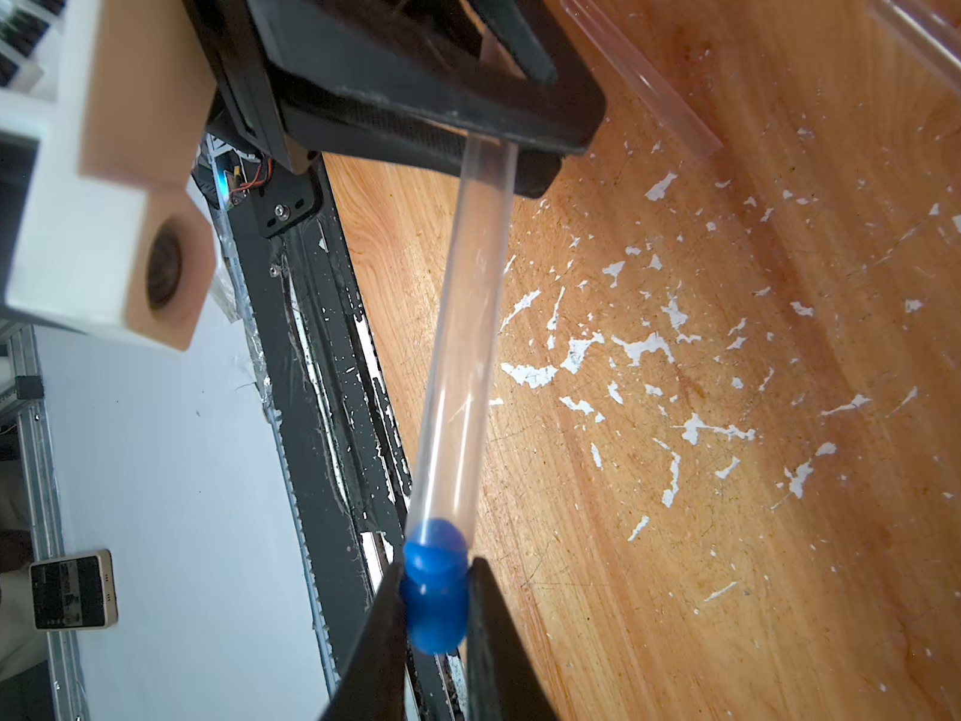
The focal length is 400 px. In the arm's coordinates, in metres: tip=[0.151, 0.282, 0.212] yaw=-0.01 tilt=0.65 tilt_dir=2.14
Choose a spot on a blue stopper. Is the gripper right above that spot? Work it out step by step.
Blue stopper: at (436, 586)
Spot straight below the gripper: (440, 581)
Error right in the picture: about 0.005 m
Error up in the picture: about 0.006 m
Picture right, in the arm's axes = (cos(yaw), sin(yaw)) = (cos(-0.01), sin(-0.01)) = (1.000, -0.010)
Picture up, in the arm's axes = (-sin(yaw), cos(yaw)) = (0.010, 1.000)
Move = error right * picture right + error up * picture up = 0.005 * (1.000, -0.010) + 0.006 * (0.010, 1.000) = (0.005, 0.006) m
New position = tip + move = (0.151, 0.282) + (0.005, 0.006) = (0.156, 0.288) m
Distance to move = sqrt(0.005^2 + 0.006^2) = 0.008 m
Lined up (within 0.02 m)? 0.008 < 0.02, so yes
